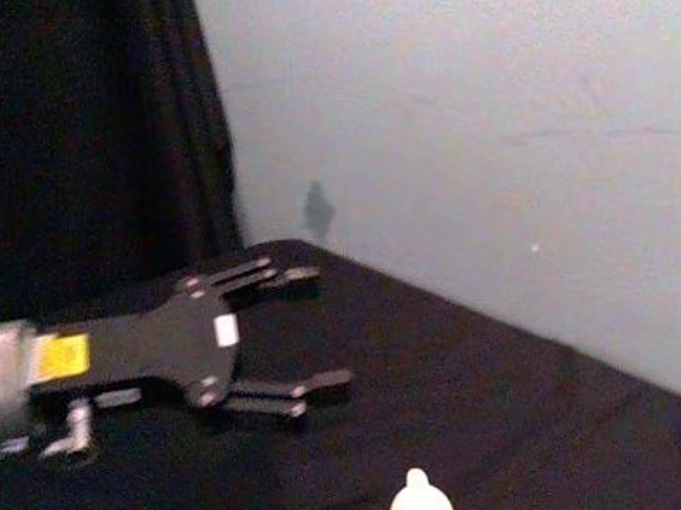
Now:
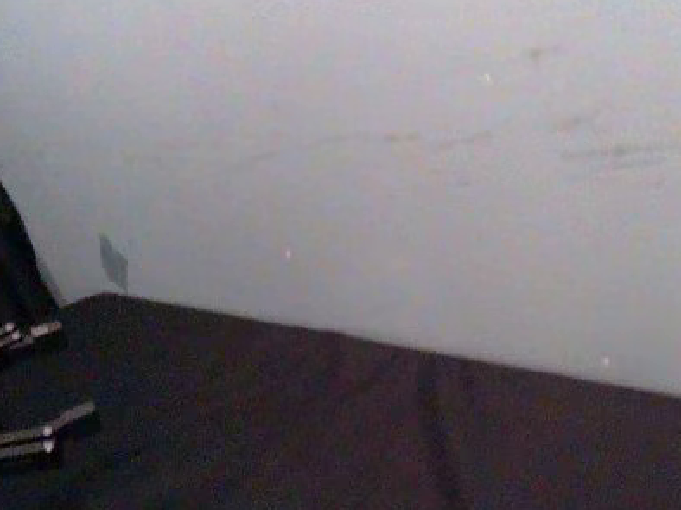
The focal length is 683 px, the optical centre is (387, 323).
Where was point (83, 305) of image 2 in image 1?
[275, 248]
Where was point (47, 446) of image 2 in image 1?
[296, 409]
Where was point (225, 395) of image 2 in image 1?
[436, 383]
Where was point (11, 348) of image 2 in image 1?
[262, 285]
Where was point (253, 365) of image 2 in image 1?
[467, 358]
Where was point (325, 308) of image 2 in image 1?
[560, 315]
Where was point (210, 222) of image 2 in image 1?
[449, 192]
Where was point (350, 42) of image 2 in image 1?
out of view
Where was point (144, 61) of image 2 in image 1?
[433, 3]
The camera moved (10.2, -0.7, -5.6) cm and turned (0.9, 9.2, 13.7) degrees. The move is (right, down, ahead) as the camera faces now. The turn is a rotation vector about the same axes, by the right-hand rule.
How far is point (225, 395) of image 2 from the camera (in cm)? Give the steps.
Match in image 1: (436, 383)
Lens distortion: small
With the camera's turn undone = (436, 383) rotated by (-0.9, -9.2, -13.7) degrees = (341, 393)
Parallax in x = 341 - 225 = 116 px
Pixels from centre = 341 - 387 = -46 px
Depth = (focal length × move right - pixels from centre × move ahead) / parallax = (683 × 10.2 - (-46) × (-5.6)) / 116 = (6966.6 - 257.6) / 116 = 6709 / 116 = 57.8 cm
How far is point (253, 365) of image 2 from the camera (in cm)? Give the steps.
Match in image 1: (467, 358)
Lens distortion: small
With the camera's turn undone = (467, 358) rotated by (-0.9, -9.2, -13.7) degrees = (365, 362)
Parallax in x = 365 - 253 = 112 px
Pixels from centre = 365 - 387 = -22 px
Depth = (focal length × move right - pixels from centre × move ahead) / parallax = (683 × 10.2 - (-22) × (-5.6)) / 112 = (6966.6 - 123.2) / 112 = 6843.4 / 112 = 61.1 cm
